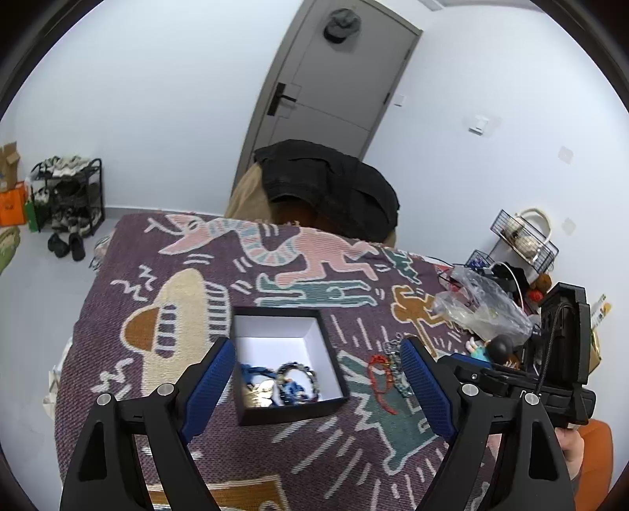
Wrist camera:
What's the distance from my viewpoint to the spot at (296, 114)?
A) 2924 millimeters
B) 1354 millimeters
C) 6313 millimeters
B)
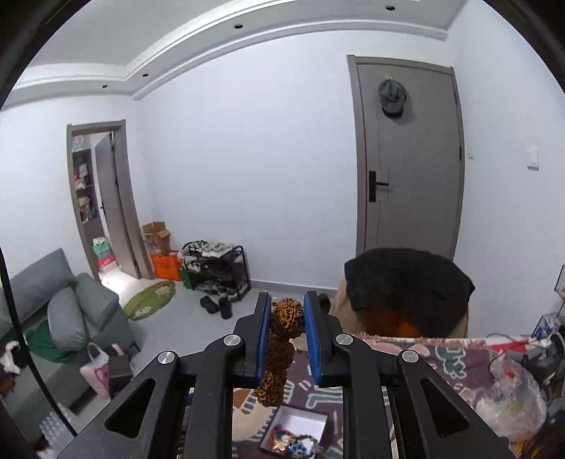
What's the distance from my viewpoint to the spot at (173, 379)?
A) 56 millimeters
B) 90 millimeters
A)
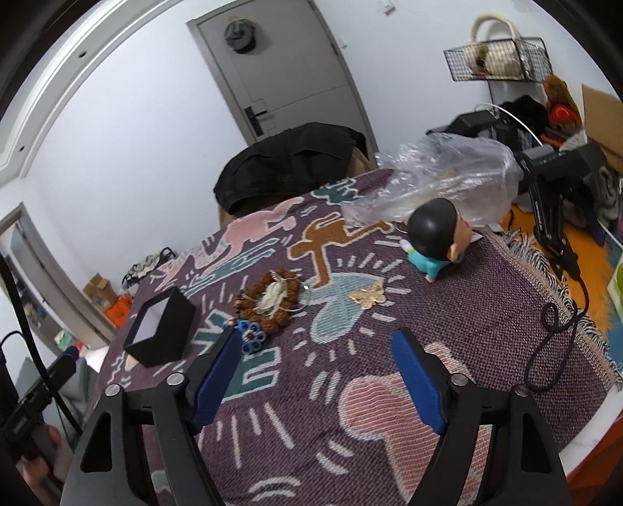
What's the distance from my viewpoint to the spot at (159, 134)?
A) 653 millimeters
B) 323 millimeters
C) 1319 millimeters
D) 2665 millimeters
C)
